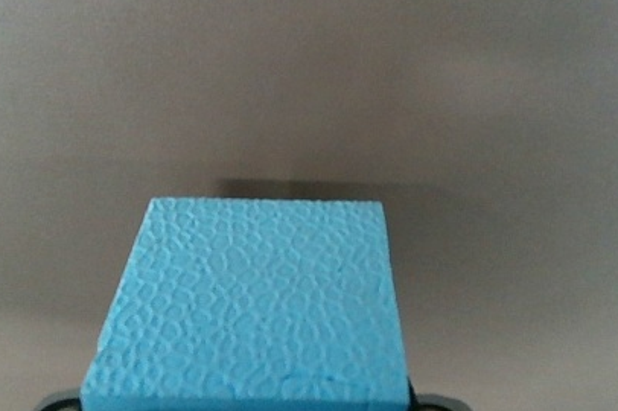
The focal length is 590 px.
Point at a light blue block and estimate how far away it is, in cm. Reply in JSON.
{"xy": [244, 388], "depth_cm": 10.1}
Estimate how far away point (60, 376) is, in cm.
20.8
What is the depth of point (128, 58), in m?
0.151
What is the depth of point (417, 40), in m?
0.147
